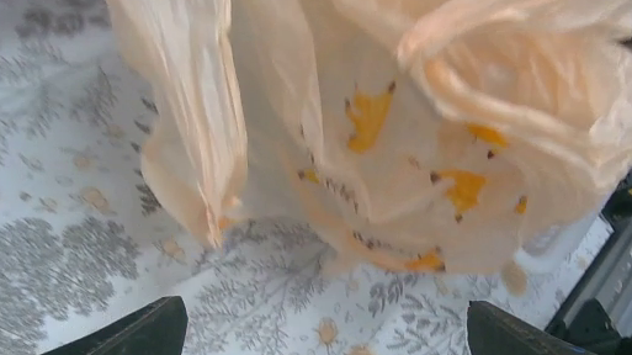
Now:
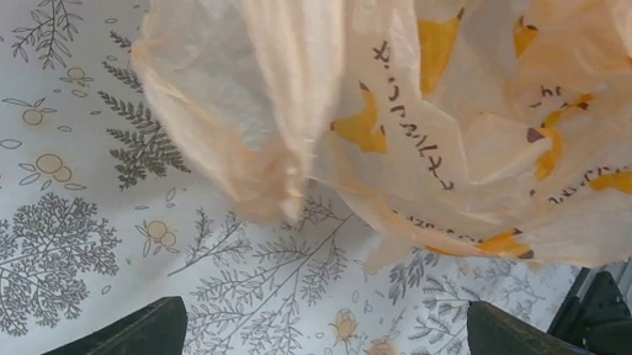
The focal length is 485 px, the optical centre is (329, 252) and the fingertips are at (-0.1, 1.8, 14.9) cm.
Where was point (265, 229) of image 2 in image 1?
[259, 249]
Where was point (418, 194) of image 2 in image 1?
[358, 225]
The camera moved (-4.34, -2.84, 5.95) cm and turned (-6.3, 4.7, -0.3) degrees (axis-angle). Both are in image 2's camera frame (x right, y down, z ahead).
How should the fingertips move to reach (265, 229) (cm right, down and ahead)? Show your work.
In image 1: (259, 249)
Lens distortion: small
Without the rotation = (259, 249) rotated by (6.3, -4.7, 0.3) degrees = (217, 194)
Parallax in x = 217 − 265 = -48 px
Pixels from centre = 217 − 329 = -112 px
Depth = (focal length × move right − pixels from centre × move ahead) ÷ parallax = (485 × (-4.34) − (-112) × 5.95) ÷ (-48) = (-2104.9 − (-666.4)) ÷ (-48) = -1438.5 ÷ (-48) = 30.0 cm
Right of the camera = (x − centre x) × depth ÷ focal length = (265 − 329) × 30.0 ÷ 485 = -4.0 cm
Down from the camera = (y − centre y) × depth ÷ focal length = (229 − 252) × 30.0 ÷ 485 = -1.4 cm
From the fingertips = (right, down, depth) − fingertips = (-4.0, -1.4, 30.0) − (-0.1, 1.8, 14.9) = (-3.9, -3.2, 15.1) cm
Between the fingers? no
